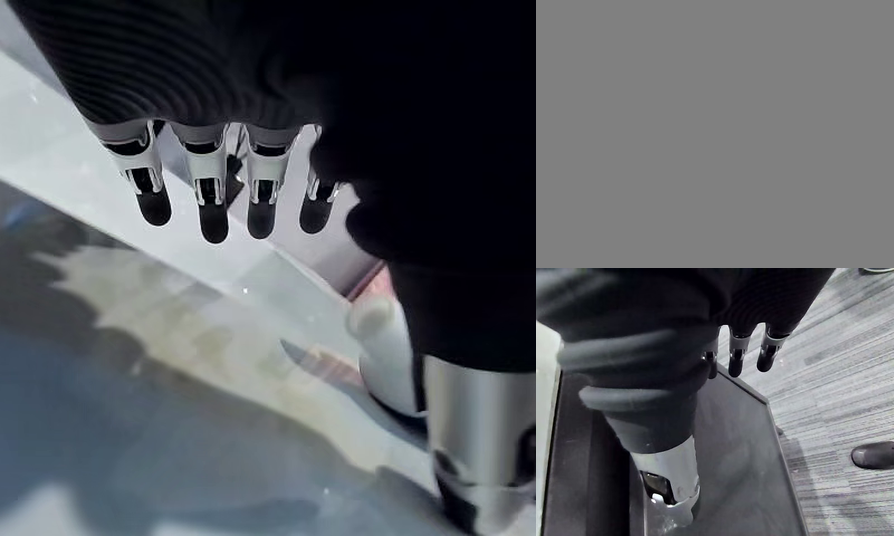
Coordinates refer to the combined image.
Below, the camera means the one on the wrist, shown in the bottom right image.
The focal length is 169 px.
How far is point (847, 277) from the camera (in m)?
0.598
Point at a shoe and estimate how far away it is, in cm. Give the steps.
Pixel: (871, 455)
Endpoints: (872, 442), (872, 469)
Size in pixels = 469 - 442 = 27 px
True size ~ 7.2 cm
Distance from the camera = focal length * true size / size in pixels = 169 * 7.2 / 27 = 45.1 cm
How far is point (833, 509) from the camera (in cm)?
49.5
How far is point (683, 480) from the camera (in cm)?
7.5
